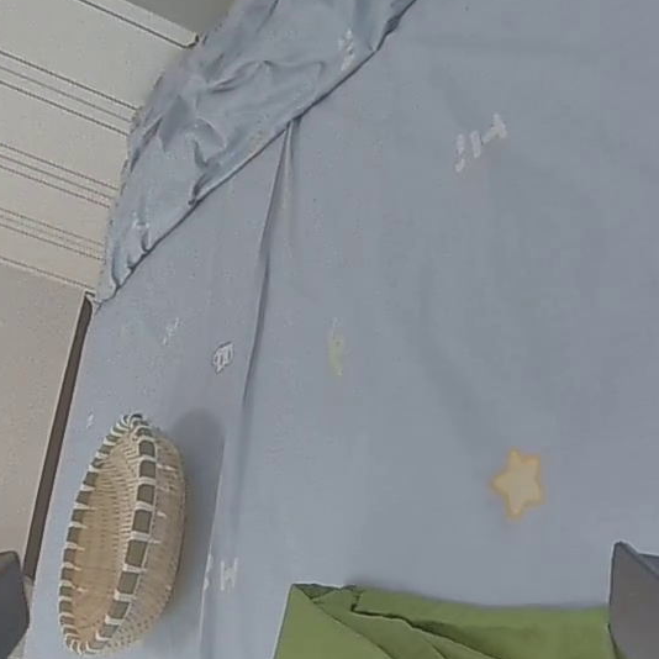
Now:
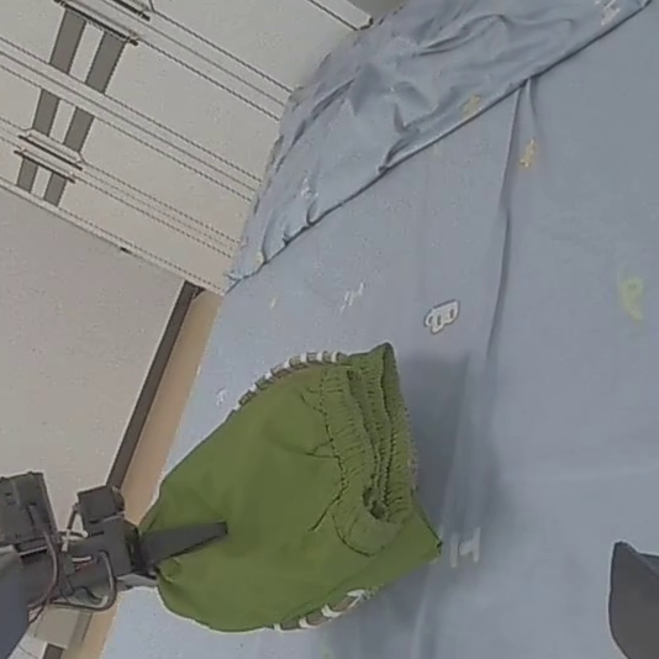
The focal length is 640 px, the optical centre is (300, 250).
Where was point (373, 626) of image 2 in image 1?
[177, 638]
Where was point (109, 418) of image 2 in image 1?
[31, 428]
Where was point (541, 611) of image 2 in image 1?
[271, 631]
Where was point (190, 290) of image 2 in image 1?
[83, 297]
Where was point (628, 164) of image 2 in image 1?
[346, 220]
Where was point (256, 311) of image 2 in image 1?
[113, 336]
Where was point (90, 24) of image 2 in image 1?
out of view
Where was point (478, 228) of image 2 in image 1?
[249, 272]
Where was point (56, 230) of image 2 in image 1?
out of view
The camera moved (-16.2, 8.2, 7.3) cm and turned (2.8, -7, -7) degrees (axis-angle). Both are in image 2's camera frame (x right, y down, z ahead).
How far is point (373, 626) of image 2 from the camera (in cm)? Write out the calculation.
In image 1: (177, 638)
Lens distortion: too large to triangulate
Depth: about 49.4 cm
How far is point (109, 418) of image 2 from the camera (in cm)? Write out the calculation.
In image 1: (31, 428)
Lens distortion: too large to triangulate
Depth: about 350.1 cm
